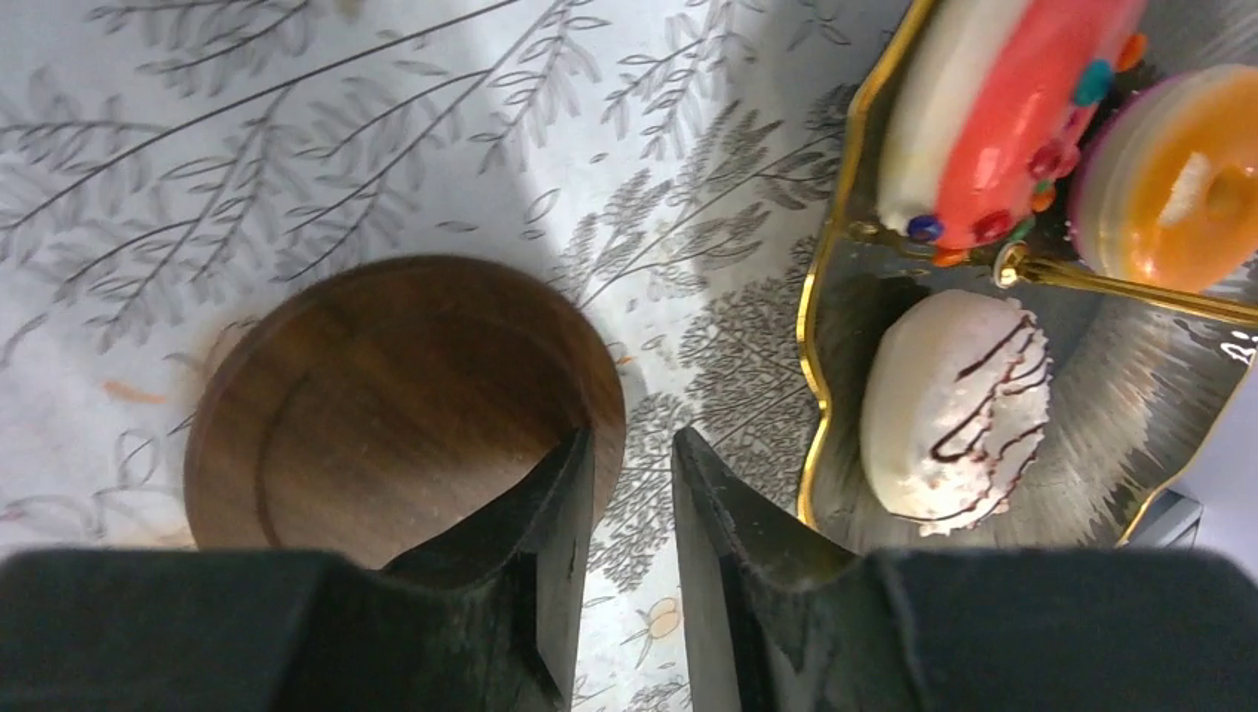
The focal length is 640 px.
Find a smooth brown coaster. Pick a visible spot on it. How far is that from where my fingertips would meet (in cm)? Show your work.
Where the fingertips would meet: pixel (631, 442), depth: about 14.9 cm
Smooth brown coaster: pixel (399, 392), depth: about 12.9 cm
Ahead = object depth - fingertip depth = 12.9 - 14.9 = -2.0 cm
Right of the fingertips: about -4.7 cm
Down from the fingertips: about -1.2 cm
Straight-line distance = sqrt(ahead^2 + right^2 + down^2) = sqrt((-2.0)^2 + (-4.7)^2 + (-1.2)^2) = 5.2 cm
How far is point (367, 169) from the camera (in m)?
0.116
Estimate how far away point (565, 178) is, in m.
0.135
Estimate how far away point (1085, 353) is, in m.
0.244
